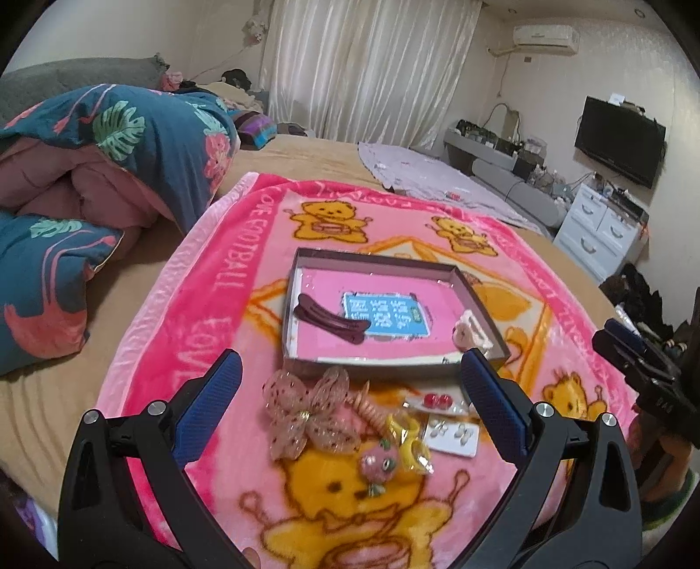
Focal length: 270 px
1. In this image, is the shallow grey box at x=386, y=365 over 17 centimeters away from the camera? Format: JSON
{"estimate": true}
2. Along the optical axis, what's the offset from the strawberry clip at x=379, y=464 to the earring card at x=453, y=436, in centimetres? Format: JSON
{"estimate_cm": 4.5}
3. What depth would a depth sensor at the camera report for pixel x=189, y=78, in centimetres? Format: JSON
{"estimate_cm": 161.7}
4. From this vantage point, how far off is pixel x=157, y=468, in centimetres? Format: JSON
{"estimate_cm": 4.1}
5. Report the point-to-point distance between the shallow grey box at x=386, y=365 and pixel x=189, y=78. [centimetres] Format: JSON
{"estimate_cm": 278.6}
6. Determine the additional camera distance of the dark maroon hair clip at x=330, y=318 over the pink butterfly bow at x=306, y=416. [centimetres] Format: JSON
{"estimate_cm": 12.7}
